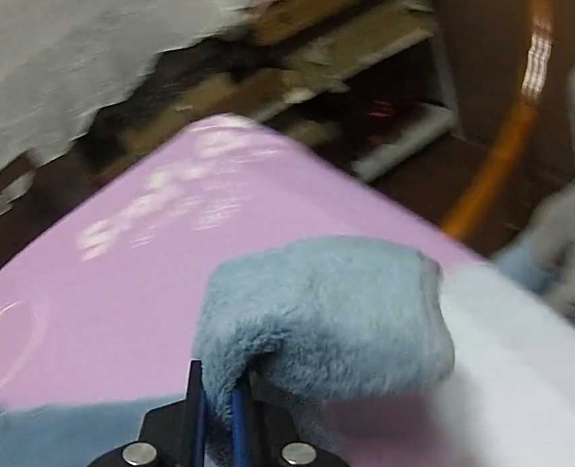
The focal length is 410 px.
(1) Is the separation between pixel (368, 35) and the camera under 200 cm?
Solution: Yes
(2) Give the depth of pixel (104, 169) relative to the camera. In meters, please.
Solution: 1.118 m
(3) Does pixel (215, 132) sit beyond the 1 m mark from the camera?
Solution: No
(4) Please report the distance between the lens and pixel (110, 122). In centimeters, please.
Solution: 104.7 cm
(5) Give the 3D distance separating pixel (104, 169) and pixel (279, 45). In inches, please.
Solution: 24.7 in
